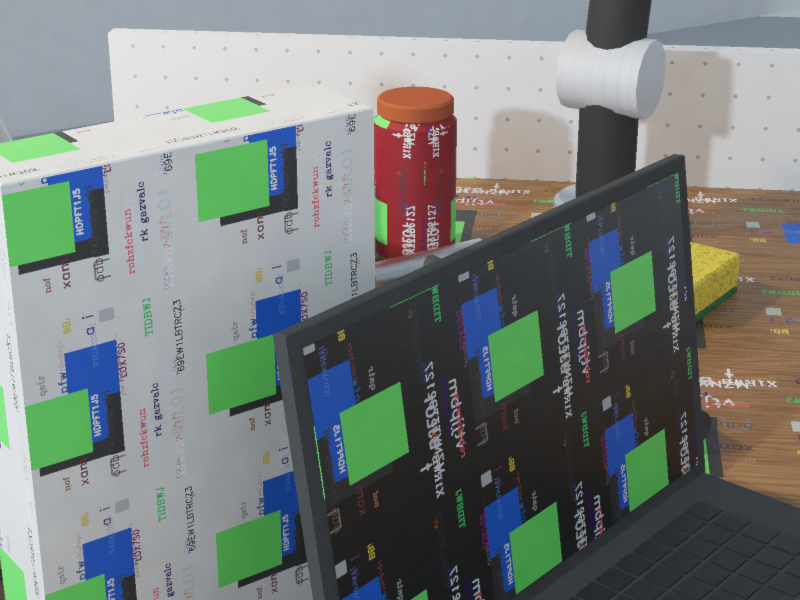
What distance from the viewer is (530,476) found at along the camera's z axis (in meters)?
0.84

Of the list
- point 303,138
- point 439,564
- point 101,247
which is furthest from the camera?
point 439,564

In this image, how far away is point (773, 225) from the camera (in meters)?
1.41

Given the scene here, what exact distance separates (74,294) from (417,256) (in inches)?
23.72

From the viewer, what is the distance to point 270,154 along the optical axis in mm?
730

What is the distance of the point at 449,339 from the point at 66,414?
0.621 feet

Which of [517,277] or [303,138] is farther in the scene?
[517,277]

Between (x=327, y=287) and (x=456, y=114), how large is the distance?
2.482 feet

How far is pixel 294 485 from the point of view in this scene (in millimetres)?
806

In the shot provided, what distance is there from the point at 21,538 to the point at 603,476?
33.1 centimetres

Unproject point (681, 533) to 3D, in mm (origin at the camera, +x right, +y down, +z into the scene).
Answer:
(164, 136, 912)

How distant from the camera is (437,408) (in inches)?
30.39

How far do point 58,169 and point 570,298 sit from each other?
0.30 metres

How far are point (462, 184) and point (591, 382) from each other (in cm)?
66.2

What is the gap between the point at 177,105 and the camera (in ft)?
5.05

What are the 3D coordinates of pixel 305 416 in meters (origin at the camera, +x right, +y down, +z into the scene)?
(-0.042, 0.052, 0.702)

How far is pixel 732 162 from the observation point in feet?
4.90

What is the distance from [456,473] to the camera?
789 millimetres

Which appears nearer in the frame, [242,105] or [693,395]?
[242,105]

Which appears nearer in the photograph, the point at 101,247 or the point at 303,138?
the point at 101,247

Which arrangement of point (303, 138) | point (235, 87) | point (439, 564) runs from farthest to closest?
point (235, 87) → point (439, 564) → point (303, 138)

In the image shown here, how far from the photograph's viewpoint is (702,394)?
1.10m

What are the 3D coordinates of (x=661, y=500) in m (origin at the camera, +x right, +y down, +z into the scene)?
(0.158, 0.121, 0.944)
